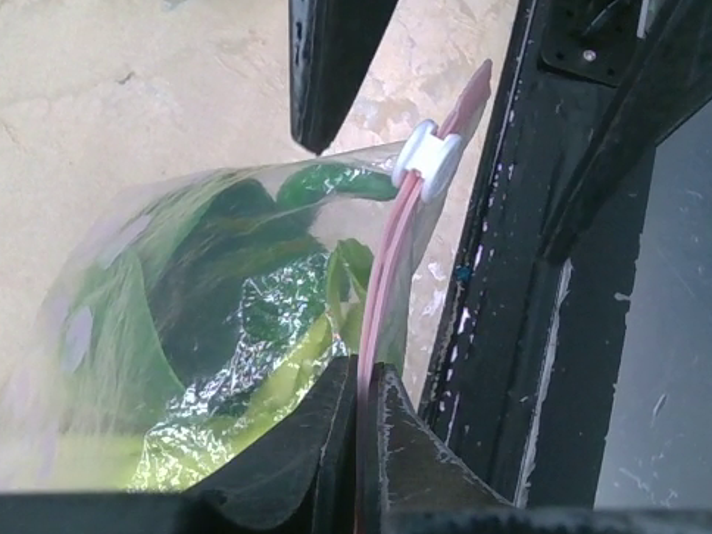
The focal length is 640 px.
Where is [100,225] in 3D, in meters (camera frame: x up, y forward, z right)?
(0.026, 0.404, -0.158)

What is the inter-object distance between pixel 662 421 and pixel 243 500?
1.327 feet

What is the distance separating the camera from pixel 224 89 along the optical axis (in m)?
0.454

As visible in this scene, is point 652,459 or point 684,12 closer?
point 684,12

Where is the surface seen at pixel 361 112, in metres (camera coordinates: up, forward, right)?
(0.111, 0.457, 0.004)

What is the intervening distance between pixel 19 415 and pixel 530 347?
0.315m

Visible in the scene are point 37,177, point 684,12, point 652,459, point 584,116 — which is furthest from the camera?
point 584,116

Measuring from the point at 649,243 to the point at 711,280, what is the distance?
5.1 centimetres

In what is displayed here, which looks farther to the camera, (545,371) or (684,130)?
(684,130)

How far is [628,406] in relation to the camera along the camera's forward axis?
40.7cm

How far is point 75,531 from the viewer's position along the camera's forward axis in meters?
0.032

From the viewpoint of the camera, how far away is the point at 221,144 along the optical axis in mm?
443

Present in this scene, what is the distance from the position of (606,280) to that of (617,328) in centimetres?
3.4

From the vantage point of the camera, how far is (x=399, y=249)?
12.9 centimetres

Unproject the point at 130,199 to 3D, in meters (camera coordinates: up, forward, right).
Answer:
(0.043, 0.417, -0.144)

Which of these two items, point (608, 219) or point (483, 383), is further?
point (608, 219)

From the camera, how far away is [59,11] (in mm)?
461

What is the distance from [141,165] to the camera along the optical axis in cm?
43.5

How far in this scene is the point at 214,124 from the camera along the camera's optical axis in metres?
0.446

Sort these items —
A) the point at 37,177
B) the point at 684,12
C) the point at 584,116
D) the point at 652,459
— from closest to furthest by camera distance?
the point at 684,12 → the point at 652,459 → the point at 37,177 → the point at 584,116

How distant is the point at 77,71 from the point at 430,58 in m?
0.250

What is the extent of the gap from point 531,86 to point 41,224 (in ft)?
1.162

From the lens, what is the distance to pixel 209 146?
1.452ft
